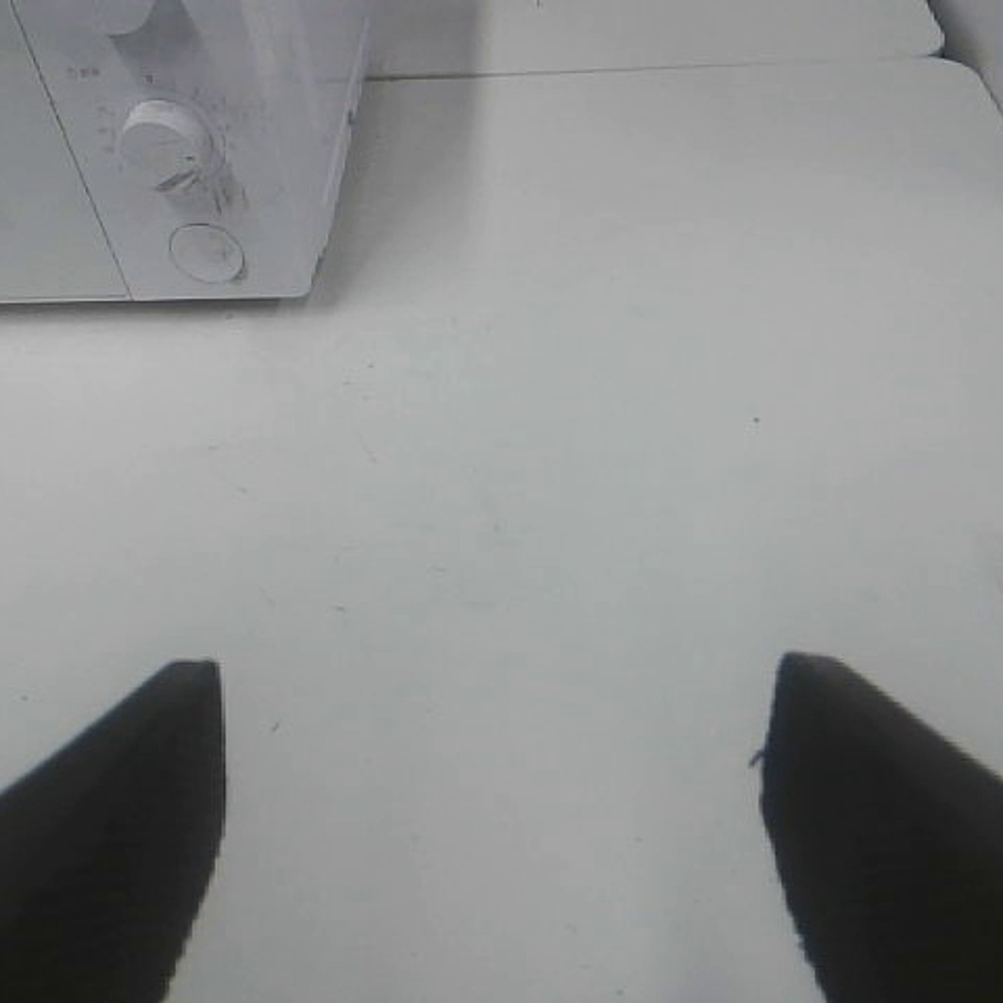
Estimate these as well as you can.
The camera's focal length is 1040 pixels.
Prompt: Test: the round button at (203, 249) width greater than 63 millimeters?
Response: no

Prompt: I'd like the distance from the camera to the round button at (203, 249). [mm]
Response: approx. 509 millimeters

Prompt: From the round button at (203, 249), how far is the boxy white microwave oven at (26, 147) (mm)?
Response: approx. 87 millimeters

